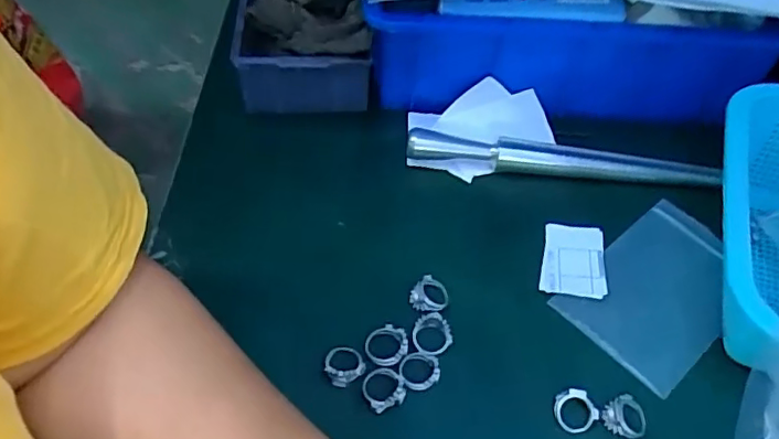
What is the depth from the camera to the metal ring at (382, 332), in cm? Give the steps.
Opposite edges: (364, 345), (408, 345)
Actual size parallel to the image plane ~ 2.5 cm
Size in pixels = 408 - 364 = 44 px
Focal length ~ 630 px
Distance = focal length * actual size / size in pixels = 630 * 2.5 / 44 = 35.8 cm
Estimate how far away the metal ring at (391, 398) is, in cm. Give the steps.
Opposite edges: (364, 398), (402, 380)
Actual size parallel to the image plane ~ 2.3 cm
Size in pixels = sqrt((402 - 364)**2 + (398 - 380)**2) = 42 px
Distance = focal length * actual size / size in pixels = 630 * 2.3 / 42 = 34.5 cm
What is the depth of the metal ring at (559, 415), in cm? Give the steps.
Opposite edges: (553, 412), (599, 412)
Actual size parallel to the image plane ~ 2.4 cm
Size in pixels = 599 - 553 = 46 px
Distance = focal length * actual size / size in pixels = 630 * 2.4 / 46 = 32.9 cm
